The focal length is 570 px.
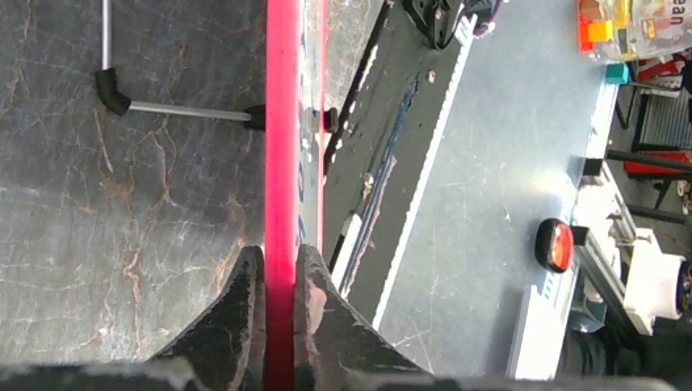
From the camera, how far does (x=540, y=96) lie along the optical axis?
747mm

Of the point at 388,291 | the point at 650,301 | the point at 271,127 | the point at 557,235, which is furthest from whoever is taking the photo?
the point at 650,301

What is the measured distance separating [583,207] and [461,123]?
0.36 meters

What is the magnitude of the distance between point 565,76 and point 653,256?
0.41 m

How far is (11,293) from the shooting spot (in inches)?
10.14

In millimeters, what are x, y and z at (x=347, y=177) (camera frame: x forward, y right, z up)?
(453, 0, 14)

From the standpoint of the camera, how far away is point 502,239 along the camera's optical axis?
0.68 m

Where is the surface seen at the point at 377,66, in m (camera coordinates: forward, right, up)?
(0.476, 0.025, 0.107)

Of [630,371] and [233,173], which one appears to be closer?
[233,173]

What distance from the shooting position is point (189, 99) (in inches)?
13.04

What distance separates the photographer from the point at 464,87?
590 millimetres

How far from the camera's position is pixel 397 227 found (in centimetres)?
50.9

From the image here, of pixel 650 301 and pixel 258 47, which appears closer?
pixel 258 47

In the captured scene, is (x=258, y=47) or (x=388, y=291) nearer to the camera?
(x=258, y=47)

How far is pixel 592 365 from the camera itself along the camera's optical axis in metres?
1.06

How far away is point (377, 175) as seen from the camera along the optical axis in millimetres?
482

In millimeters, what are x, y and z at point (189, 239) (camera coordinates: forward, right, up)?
(337, -95, -27)

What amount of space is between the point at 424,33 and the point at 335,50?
4.94 inches

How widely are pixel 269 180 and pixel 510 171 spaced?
1.998ft

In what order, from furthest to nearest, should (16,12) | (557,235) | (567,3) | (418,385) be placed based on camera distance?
(567,3), (557,235), (16,12), (418,385)

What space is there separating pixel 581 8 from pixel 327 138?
58.3 cm

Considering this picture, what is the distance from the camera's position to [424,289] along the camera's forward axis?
0.55m

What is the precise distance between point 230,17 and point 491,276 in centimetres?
43.7
